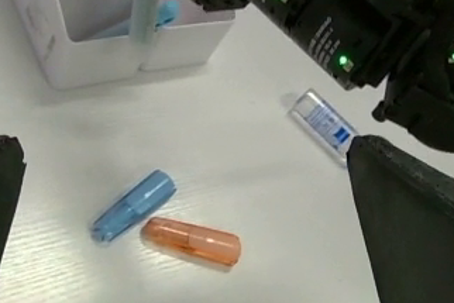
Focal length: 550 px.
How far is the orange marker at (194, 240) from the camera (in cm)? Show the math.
True span ≈ 8.7 cm
Endpoints: (142, 228), (241, 252)
Span in the image = √((241 − 142)² + (252 − 228)²) = 102 px
Depth = focal length × true span / span in the image = 550 × 8.7 / 102 = 46.9 cm
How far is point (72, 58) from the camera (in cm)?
48.0
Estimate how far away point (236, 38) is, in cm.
66.1
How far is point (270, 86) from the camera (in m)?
0.64
